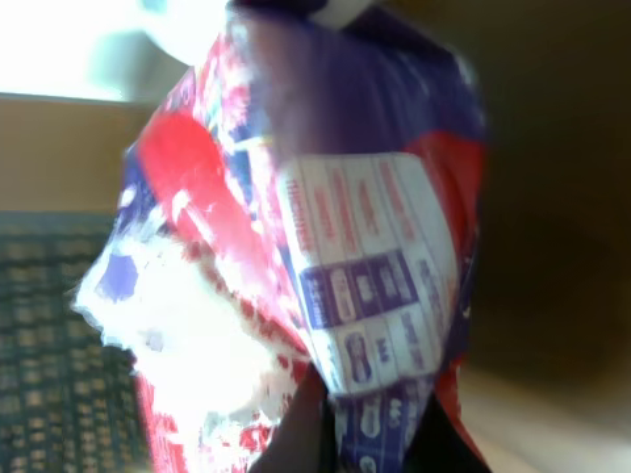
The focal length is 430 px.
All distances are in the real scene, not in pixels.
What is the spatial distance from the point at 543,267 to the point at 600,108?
0.044 metres

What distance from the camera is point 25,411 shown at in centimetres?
53.7

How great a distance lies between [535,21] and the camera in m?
0.109

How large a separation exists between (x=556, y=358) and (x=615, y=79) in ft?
0.241

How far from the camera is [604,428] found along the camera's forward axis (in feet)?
0.334

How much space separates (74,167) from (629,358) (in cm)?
94.0

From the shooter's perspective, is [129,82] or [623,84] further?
[129,82]

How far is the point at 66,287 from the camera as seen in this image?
1.818 feet

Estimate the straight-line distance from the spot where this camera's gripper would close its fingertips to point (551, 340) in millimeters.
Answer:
61

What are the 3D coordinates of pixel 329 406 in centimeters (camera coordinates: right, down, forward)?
(0.2, 2.6, 6.6)

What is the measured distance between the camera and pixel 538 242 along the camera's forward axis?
0.115 metres

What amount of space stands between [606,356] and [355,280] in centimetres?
7.7

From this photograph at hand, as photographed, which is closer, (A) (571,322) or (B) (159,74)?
(A) (571,322)

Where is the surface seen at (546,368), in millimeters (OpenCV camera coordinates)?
(66, 38, 116)

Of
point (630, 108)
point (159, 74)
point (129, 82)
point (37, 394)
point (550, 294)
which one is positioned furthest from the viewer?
point (129, 82)

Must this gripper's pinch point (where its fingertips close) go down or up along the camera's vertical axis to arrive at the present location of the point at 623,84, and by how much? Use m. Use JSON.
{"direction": "up", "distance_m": 0.070}

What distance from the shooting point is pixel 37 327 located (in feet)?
1.781

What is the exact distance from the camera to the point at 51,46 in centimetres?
59.1

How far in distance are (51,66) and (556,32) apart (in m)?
0.747

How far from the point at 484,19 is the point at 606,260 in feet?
0.258

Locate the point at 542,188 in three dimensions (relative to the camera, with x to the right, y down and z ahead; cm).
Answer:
(6.3, -1.3, 11.2)

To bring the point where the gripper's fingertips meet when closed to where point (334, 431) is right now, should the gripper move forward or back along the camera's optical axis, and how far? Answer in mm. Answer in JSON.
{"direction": "back", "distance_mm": 32}

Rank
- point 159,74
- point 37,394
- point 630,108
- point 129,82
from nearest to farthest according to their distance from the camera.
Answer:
point 630,108
point 37,394
point 159,74
point 129,82

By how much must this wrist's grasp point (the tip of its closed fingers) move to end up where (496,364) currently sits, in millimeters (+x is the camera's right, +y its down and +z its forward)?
(49, 6, 36)

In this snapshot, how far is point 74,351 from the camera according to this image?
0.557 meters

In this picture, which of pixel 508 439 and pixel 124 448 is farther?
pixel 124 448

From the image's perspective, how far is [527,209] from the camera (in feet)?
0.383
